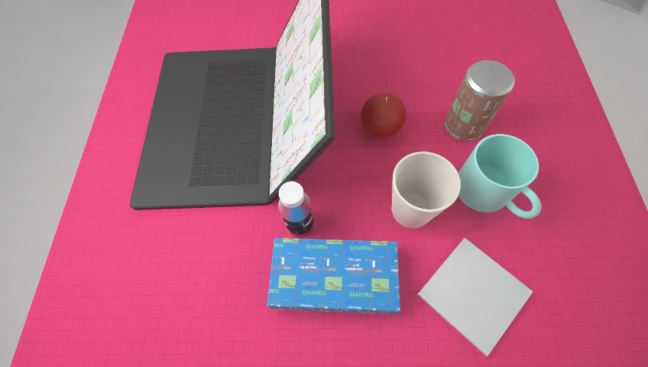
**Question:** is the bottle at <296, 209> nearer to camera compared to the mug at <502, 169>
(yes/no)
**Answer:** Yes.

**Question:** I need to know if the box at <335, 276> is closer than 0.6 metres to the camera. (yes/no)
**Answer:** Yes.

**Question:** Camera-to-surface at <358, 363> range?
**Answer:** 0.450 metres.

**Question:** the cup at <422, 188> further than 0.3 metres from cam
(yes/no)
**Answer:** Yes.

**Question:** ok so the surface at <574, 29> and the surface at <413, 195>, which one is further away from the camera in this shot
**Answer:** The surface at <574, 29>.

